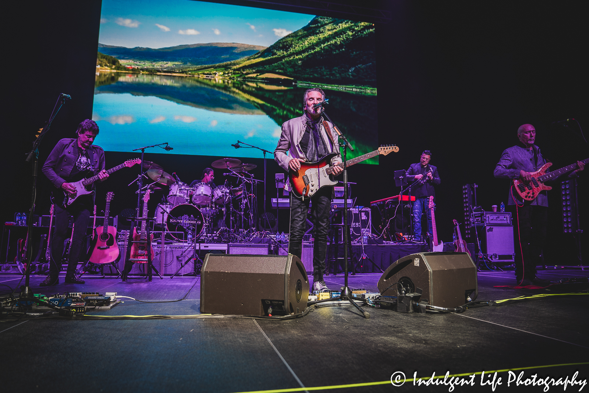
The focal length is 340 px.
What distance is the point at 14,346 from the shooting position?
1.57m

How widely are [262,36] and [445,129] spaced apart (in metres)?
5.36

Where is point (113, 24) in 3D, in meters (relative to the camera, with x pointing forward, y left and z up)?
(7.96, 4.24, 4.03)

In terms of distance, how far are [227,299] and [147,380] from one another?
1.16m

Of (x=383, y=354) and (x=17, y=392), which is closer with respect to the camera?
(x=17, y=392)

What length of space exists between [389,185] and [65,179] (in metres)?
8.03

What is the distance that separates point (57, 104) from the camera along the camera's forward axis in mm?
3367

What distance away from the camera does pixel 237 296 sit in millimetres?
2322

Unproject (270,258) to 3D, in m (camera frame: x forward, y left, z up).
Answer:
(2.31, 0.16, -0.42)

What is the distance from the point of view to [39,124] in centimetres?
671

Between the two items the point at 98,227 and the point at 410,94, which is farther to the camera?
the point at 410,94

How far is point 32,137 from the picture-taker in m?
6.62

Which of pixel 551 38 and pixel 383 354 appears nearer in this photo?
pixel 383 354

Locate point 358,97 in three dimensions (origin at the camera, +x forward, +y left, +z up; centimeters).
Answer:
(918, -171, 266)

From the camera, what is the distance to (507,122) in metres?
7.69

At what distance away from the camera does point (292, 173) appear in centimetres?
332

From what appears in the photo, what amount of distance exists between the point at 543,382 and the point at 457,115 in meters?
8.50

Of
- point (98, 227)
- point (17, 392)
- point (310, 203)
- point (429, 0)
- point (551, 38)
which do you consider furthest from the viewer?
point (429, 0)

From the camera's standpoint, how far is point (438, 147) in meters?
9.29

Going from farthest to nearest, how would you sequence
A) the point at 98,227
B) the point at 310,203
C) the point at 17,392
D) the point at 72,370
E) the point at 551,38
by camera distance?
the point at 551,38, the point at 98,227, the point at 310,203, the point at 72,370, the point at 17,392

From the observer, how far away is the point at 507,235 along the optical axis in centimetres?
747

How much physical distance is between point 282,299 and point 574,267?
692cm

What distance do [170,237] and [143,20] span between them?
5.18m
